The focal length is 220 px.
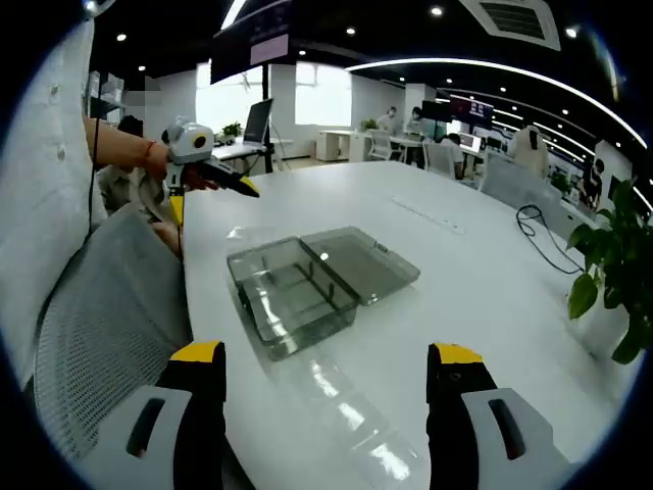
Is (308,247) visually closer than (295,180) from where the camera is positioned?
Yes

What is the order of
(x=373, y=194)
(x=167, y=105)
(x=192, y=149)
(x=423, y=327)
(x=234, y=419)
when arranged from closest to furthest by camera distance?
(x=234, y=419) → (x=423, y=327) → (x=192, y=149) → (x=373, y=194) → (x=167, y=105)

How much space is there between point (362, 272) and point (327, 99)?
5796mm

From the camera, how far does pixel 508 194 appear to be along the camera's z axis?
40.99 inches

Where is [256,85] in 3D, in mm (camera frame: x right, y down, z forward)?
(-1567, -3663, 3589)

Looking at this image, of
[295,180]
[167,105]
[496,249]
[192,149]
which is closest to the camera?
[192,149]

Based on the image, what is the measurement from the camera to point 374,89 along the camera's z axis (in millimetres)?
4912

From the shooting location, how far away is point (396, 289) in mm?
264

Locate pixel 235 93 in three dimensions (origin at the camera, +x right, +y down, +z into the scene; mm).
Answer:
(-2006, -3418, 3489)

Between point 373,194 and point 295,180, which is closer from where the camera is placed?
point 373,194

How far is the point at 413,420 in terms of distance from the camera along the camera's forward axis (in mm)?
148

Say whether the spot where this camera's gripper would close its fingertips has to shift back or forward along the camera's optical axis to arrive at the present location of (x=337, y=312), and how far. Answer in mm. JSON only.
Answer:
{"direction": "forward", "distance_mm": 88}

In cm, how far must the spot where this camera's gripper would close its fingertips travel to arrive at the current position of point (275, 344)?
8.1

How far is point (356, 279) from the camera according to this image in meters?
0.287

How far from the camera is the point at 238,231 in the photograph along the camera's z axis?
17.47 inches

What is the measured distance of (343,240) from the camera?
0.372 meters

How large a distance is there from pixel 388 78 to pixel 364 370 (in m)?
7.015

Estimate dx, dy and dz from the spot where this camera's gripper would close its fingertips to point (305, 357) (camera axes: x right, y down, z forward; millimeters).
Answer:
(-27, 56, 89)

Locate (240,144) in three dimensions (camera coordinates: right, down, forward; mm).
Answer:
(-488, -593, 1043)

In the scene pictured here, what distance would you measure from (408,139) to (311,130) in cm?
250.0

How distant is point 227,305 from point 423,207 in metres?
0.573

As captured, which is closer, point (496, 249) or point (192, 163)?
point (192, 163)

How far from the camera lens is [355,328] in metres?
0.250

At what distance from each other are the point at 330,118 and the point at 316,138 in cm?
66.7

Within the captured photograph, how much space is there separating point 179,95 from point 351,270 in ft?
17.558

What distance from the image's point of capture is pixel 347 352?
0.221 meters

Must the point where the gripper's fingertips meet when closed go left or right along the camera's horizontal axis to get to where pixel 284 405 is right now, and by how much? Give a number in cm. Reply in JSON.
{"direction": "left", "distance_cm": 4.5}
